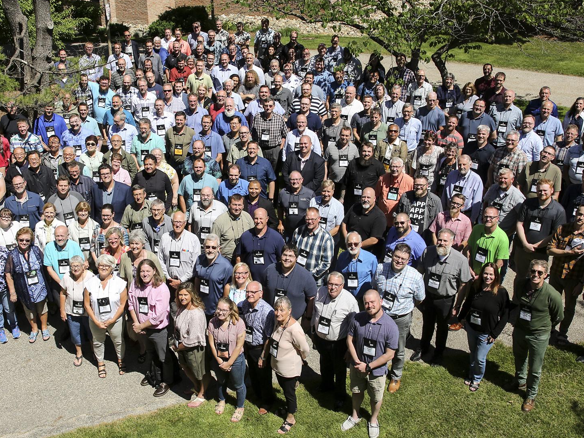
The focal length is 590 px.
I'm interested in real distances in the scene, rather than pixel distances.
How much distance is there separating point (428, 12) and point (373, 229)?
6330 millimetres

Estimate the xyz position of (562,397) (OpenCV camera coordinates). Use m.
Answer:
(3.09, 2.05, 7.03)

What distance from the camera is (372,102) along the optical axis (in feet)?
37.5

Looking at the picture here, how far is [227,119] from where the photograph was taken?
10.8m

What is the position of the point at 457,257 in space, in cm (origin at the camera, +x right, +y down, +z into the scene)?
(188, 45, 694)

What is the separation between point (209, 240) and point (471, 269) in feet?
10.3

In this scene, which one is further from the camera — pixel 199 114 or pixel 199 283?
pixel 199 114

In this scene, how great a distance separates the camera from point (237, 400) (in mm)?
6708

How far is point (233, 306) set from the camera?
6037mm

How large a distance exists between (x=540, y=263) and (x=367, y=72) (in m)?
7.73

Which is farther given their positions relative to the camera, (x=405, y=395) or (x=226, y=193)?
(x=226, y=193)

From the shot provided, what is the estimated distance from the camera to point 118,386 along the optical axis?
282 inches

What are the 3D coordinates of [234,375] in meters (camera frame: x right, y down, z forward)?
(-0.63, 1.70, 6.37)

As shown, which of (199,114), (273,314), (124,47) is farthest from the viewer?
(124,47)

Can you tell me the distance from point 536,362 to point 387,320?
1915mm

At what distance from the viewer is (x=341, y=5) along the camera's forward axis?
12401mm

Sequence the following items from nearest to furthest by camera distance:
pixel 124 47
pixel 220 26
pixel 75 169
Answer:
pixel 75 169, pixel 124 47, pixel 220 26

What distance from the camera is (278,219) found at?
9364 millimetres

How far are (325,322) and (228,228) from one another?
2085 mm

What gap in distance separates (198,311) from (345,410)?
6.81 feet

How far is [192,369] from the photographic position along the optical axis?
6.64 m

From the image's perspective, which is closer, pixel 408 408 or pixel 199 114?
pixel 408 408

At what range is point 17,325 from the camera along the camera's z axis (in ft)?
26.5
